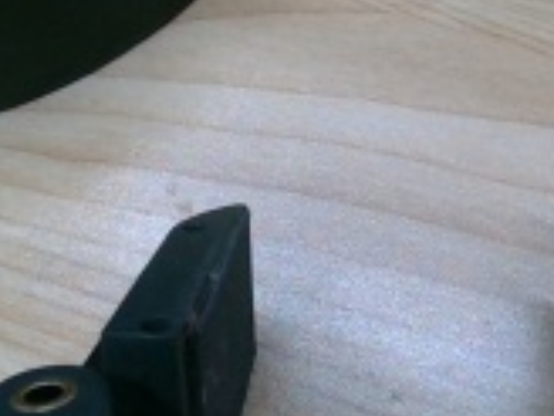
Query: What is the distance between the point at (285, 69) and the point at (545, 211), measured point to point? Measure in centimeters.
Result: 5
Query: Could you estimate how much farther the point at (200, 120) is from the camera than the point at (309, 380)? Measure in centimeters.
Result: 3
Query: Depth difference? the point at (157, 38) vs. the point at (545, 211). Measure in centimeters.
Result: 3
